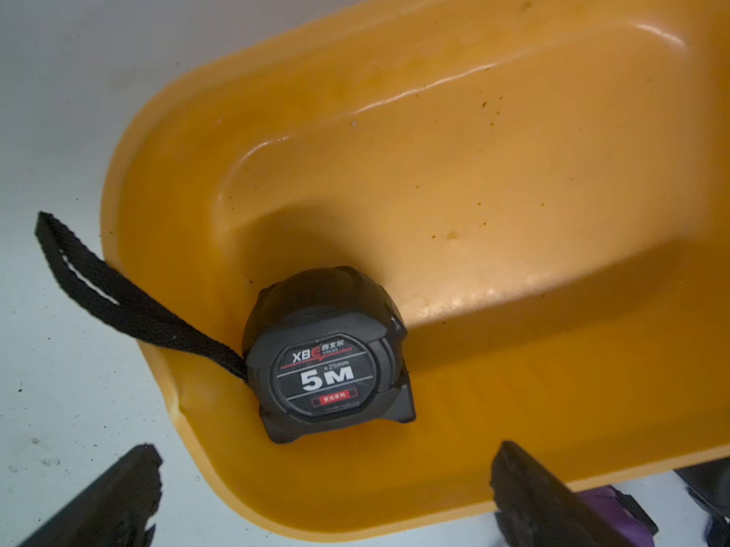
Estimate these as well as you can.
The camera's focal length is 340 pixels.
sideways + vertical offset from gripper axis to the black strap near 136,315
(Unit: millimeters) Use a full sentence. Aiming the tool tip at the black strap near 136,315 without moving forward requires 59 millimeters left and 27 millimeters up.
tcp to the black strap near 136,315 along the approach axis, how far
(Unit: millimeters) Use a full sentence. The forward distance from the fingertips along the gripper's pointing direction to the black strap near 136,315 is 27 millimeters.
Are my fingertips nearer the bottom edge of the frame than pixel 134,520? No.
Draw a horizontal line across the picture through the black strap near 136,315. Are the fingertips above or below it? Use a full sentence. In the picture, the fingertips are below the black strap near 136,315.
